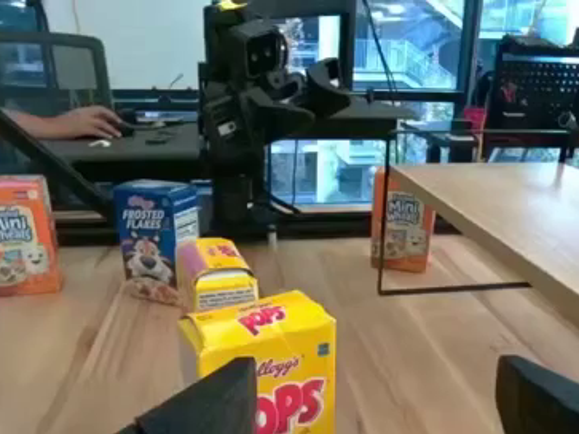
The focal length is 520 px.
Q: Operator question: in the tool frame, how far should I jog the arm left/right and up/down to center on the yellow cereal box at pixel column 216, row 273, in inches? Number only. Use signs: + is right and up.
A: [-3.2, -1.8]
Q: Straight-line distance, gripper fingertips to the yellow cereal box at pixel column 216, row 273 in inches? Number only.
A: 8.6
